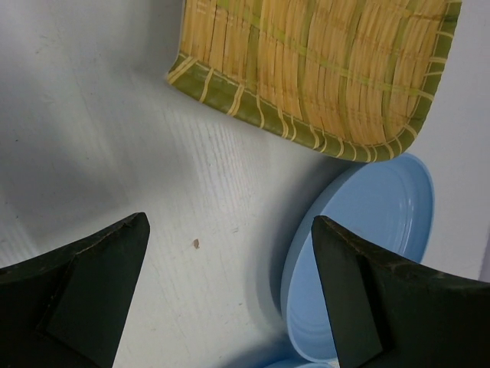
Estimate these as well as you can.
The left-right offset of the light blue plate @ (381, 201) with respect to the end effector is 14.2 centimetres to the right.
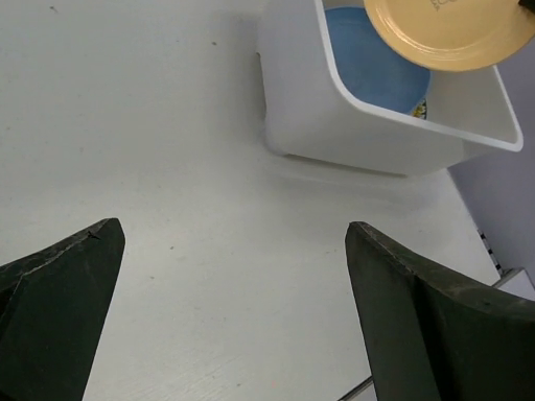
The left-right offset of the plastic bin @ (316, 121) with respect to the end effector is 8.3 centimetres to the right.
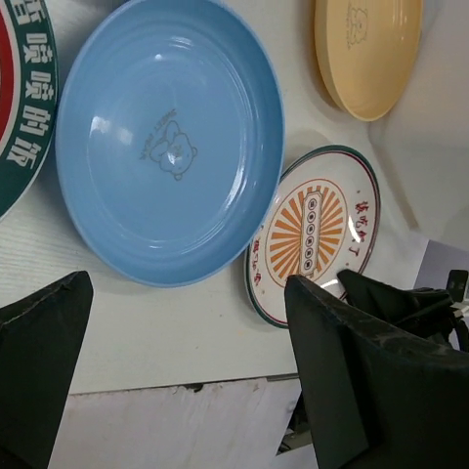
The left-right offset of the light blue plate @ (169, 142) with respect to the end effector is 1.8 centimetres to the left.
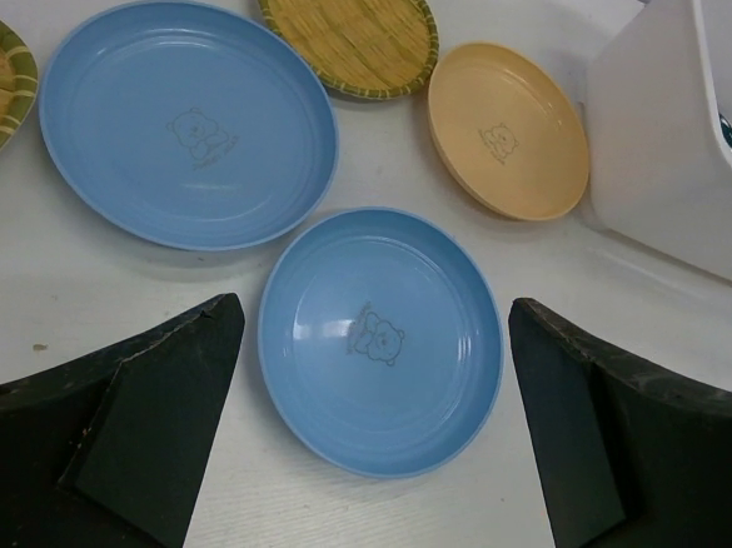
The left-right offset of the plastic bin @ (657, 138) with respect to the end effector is 24.5 centimetres to the right.
